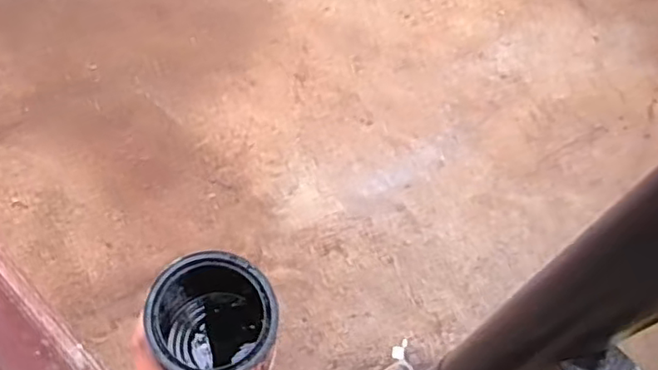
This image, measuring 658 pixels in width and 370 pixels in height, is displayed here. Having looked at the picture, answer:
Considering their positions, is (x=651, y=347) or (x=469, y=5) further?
(x=469, y=5)

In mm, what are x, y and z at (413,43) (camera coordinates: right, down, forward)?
(245, -422, 2025)

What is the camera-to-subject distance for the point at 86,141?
5.725ft

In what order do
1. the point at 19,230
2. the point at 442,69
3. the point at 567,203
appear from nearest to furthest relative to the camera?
the point at 19,230, the point at 567,203, the point at 442,69

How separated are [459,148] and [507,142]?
0.145m

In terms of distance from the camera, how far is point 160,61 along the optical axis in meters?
1.895

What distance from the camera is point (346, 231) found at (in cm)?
167.5

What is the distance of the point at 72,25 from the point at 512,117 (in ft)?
4.388

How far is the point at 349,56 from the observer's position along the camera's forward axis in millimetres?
1986

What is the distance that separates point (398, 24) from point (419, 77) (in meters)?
0.210

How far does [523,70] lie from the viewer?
1.999 m

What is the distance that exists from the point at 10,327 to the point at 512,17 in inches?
67.40

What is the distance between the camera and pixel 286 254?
162.8 cm

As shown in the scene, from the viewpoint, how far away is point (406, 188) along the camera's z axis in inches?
69.67

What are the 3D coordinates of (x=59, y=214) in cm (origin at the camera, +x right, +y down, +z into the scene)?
(-71.8, 7.6, 162.5)

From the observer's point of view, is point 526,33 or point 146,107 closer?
point 146,107

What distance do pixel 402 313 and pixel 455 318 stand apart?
0.428 ft

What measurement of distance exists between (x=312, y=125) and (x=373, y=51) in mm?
338

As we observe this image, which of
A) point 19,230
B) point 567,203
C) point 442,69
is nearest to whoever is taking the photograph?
point 19,230

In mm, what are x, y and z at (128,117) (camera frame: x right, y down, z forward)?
(-576, -193, 1794)

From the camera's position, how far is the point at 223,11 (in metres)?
2.010

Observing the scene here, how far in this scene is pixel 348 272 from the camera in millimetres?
1616
